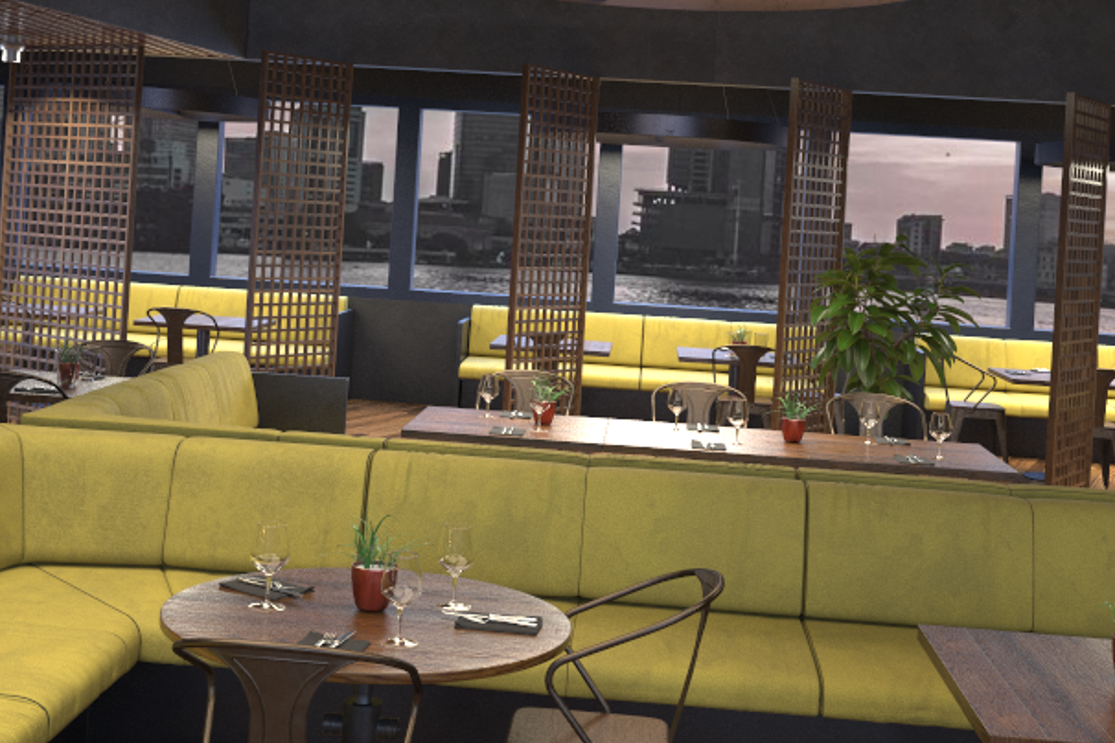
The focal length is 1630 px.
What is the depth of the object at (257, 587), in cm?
421.7
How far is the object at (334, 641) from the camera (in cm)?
370.6
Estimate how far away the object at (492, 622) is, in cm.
401.4
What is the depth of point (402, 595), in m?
3.743
